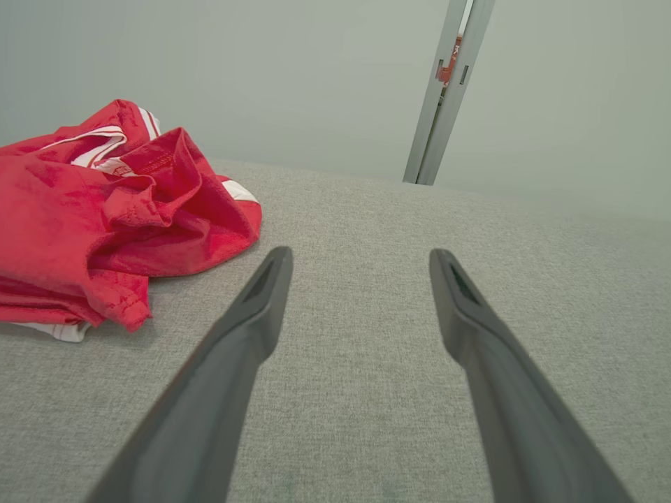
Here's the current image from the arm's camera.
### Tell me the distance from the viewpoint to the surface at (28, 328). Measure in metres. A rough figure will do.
0.21 m.

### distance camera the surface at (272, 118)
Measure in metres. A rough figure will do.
0.70 m.

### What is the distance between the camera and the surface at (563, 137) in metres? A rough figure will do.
0.72 m.

